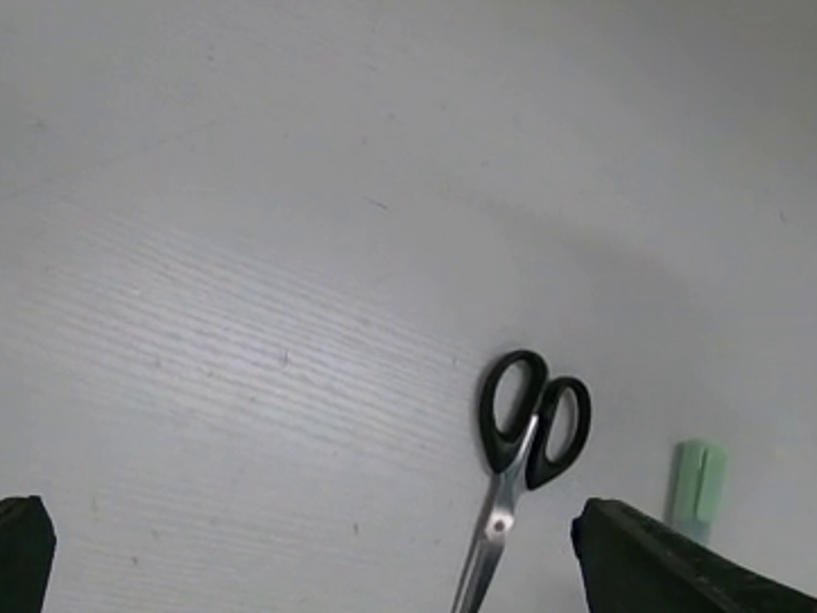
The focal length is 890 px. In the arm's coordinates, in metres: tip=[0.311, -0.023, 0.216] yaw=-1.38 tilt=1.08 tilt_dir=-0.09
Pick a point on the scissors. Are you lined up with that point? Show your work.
Scissors: at (514, 446)
Going straight down, the gripper lands at: (74, 523)
Error right in the picture ≈ 0.205 m
Error up in the picture ≈ 0.037 m
Picture right, in the arm's axes = (cos(yaw), sin(yaw)) = (cos(-1.38), sin(-1.38)) = (0.190, -0.982)
Picture up, in the arm's axes = (-sin(yaw), cos(yaw)) = (0.982, 0.190)
Move = error right × picture right + error up × picture up = 0.205 × (0.190, -0.982) + 0.037 × (0.982, 0.190) = (0.075, -0.194) m
Target = tip + move = (0.311, -0.023) + (0.075, -0.194) = (0.386, -0.217) m
Length of the move = √(0.075² + (-0.194)²) = 0.208 m
Lined up (within 0.02 m)? 0.208 ≥ 0.02, so no
